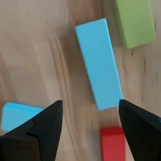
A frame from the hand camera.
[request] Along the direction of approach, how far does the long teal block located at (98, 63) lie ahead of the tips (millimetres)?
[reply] 44
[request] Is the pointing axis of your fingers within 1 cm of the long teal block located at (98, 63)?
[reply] no
